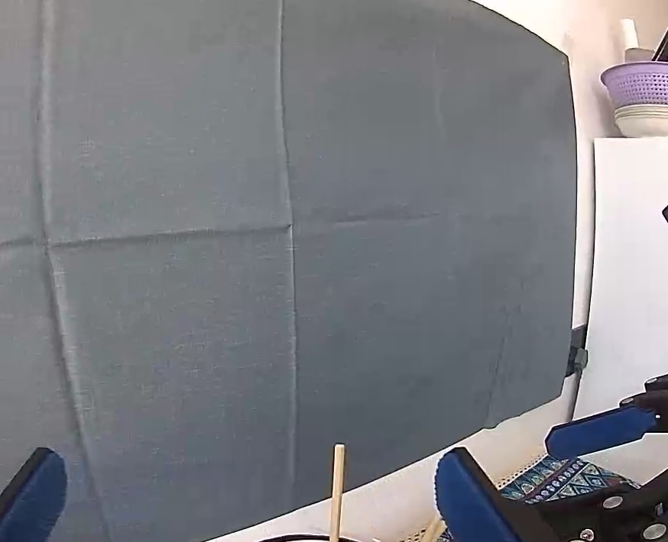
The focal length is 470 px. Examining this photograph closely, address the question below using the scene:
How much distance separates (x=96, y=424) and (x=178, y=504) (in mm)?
120

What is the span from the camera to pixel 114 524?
0.344 m

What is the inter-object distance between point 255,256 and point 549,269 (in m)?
0.523

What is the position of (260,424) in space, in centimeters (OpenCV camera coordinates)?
(-6.7, 14.3, 41.9)

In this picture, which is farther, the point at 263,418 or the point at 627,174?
the point at 627,174

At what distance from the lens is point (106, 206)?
1.048 feet

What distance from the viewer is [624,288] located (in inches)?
29.73

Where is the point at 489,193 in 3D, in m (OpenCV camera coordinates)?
(0.204, -0.102, 0.586)

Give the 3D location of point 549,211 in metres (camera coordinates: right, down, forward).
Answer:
(0.347, -0.099, 0.694)

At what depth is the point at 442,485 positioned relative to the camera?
111 mm

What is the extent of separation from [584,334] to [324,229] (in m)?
0.660

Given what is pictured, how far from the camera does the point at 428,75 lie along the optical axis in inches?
19.80

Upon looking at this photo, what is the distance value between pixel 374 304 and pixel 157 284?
22.5 cm

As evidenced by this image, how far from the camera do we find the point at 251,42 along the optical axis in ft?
1.229

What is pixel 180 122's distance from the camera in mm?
348

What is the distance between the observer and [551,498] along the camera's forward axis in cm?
50.2

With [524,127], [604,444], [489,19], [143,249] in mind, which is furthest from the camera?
[524,127]

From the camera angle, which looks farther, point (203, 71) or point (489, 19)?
point (489, 19)

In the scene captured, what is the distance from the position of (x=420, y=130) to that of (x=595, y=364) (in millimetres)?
612

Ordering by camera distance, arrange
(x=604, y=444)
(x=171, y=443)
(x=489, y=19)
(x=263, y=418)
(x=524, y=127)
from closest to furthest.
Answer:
(x=604, y=444)
(x=171, y=443)
(x=263, y=418)
(x=489, y=19)
(x=524, y=127)

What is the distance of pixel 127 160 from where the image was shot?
32.6 centimetres

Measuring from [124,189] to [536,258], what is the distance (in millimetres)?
586

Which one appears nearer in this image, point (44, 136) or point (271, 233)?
point (44, 136)
